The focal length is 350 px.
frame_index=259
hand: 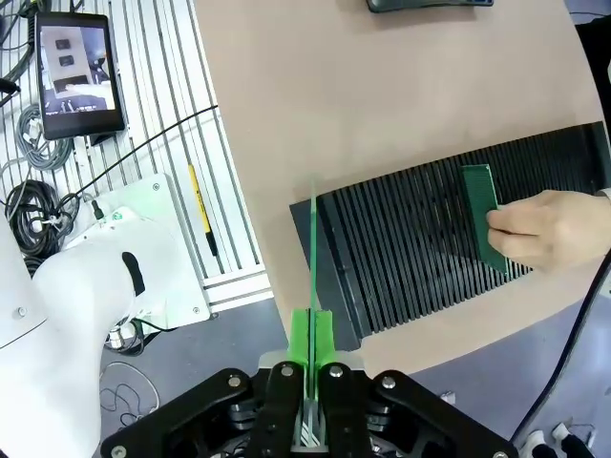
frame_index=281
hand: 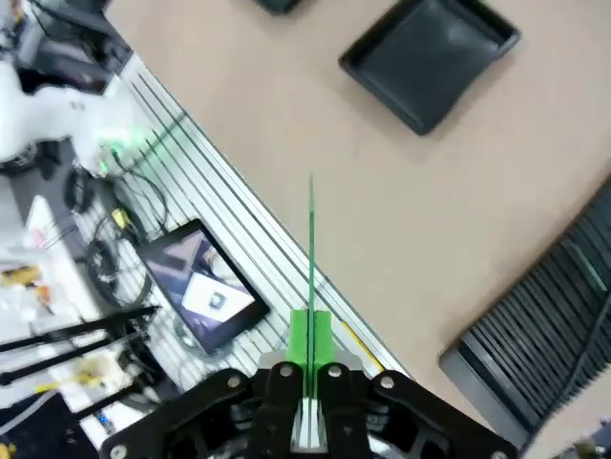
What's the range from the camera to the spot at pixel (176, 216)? About 0.704 m
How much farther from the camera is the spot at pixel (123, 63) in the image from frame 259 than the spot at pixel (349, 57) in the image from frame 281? 0.113 m
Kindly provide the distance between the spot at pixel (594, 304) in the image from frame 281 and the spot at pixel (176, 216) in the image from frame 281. About 0.751 m
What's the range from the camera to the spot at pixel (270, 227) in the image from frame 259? About 0.397 m
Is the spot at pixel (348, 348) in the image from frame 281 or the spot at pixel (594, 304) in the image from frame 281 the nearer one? The spot at pixel (594, 304) in the image from frame 281
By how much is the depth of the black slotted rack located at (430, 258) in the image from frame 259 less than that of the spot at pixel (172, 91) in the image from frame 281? 0.119 m
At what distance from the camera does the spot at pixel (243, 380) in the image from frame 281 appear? About 0.100 m
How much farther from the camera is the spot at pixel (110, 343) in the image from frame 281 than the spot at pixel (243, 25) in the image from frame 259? 0.416 m
